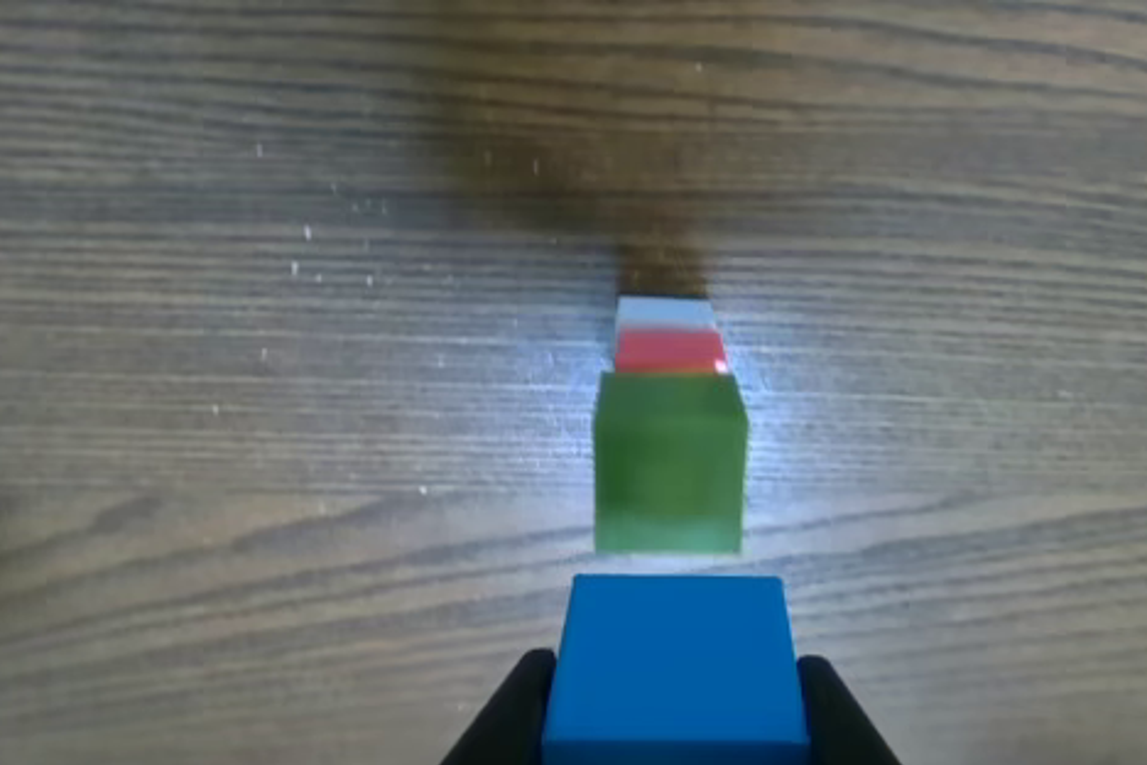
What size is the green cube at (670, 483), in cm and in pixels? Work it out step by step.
Physical span ≈ 3.2 cm
Endpoints: (670, 376), (670, 550)
Apparent span = 550 - 376 = 174 px
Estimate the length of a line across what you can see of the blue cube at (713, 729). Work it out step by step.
Physical span ≈ 2.5 cm
Endpoints: (545, 729), (805, 729)
Apparent span = 805 - 545 = 260 px
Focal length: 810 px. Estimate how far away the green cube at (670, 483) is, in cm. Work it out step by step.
Distance = focal length · physical span / apparent span = 810 · 3.2 / 174 = 14.9 cm
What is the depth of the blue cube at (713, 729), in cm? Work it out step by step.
Distance = focal length · physical span / apparent span = 810 · 2.5 / 260 = 7.8 cm
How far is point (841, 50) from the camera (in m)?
0.20
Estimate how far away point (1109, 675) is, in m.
0.28
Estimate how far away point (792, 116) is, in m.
0.21
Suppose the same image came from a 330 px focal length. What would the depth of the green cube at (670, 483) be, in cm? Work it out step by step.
Distance = focal length · physical span / apparent span = 330 · 3.2 / 174 = 6.1 cm
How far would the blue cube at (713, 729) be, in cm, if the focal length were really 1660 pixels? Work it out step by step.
Distance = focal length · physical span / apparent span = 1660 · 2.5 / 260 = 16.0 cm
